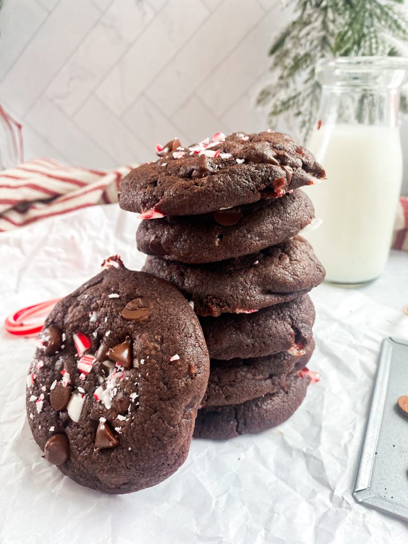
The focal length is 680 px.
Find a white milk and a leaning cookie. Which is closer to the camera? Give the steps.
White milk: pixel (355, 198), depth ≈ 33.9 cm
Leaning cookie: pixel (118, 381), depth ≈ 22.6 cm
Depths: 22.6 < 33.9
Closer: leaning cookie
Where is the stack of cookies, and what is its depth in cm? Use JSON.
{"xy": [236, 266], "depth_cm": 24.4}
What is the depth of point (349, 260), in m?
0.361
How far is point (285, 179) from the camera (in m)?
0.225
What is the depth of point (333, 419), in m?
0.267
